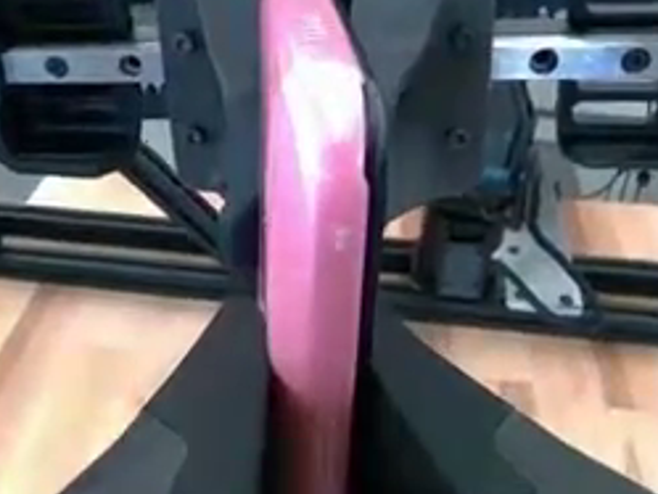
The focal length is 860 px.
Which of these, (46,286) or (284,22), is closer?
(284,22)

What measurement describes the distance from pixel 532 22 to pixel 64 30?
4.39 inches

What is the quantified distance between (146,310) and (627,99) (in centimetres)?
46.1

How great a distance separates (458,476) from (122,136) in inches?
6.97

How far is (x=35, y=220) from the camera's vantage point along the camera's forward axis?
66.6 cm

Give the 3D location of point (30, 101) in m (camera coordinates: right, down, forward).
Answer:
(-0.079, -0.038, 0.216)

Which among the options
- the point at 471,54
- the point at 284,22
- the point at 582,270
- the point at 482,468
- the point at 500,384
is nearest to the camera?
the point at 482,468

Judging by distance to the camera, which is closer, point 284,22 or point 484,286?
point 284,22

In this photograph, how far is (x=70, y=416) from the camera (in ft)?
1.725

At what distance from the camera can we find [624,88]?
20.5 cm

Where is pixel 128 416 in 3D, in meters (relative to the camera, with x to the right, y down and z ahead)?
(-0.127, 0.105, 0.530)

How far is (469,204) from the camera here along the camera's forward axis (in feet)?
1.854

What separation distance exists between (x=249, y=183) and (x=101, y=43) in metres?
0.077

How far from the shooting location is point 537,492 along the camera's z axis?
0.212 ft

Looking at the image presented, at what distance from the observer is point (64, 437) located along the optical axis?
511 millimetres

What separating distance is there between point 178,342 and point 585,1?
0.442 m

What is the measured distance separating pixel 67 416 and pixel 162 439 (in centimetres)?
49.1

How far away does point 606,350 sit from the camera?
0.613 m

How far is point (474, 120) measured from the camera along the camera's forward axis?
0.621ft

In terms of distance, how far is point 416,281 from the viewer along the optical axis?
62.9 cm

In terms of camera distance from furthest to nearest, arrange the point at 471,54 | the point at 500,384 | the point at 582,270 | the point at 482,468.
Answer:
1. the point at 582,270
2. the point at 500,384
3. the point at 471,54
4. the point at 482,468

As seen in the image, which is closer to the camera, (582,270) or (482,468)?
(482,468)

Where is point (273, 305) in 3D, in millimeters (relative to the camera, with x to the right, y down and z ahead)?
(-5, 5, 80)
